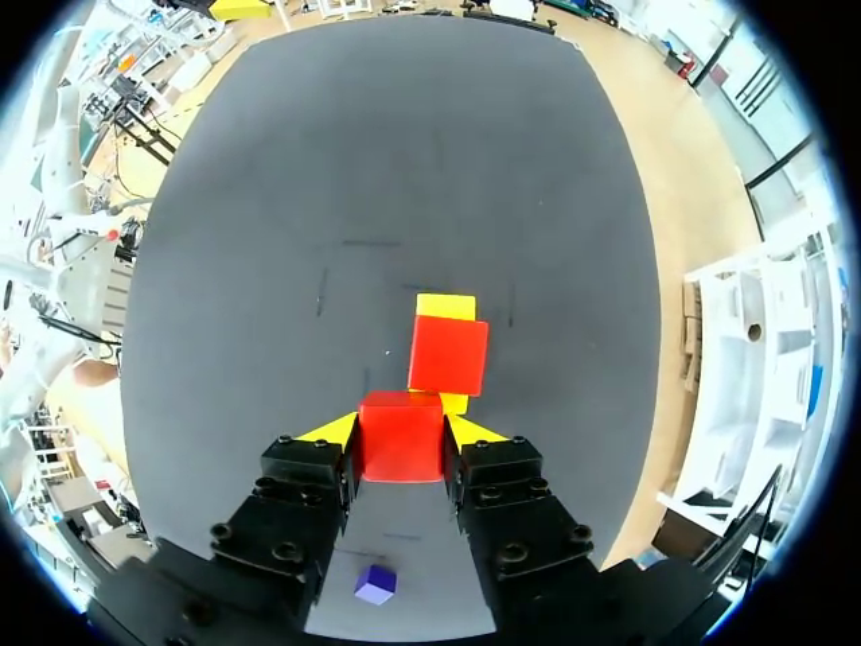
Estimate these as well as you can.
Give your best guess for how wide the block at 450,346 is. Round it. about 1 in
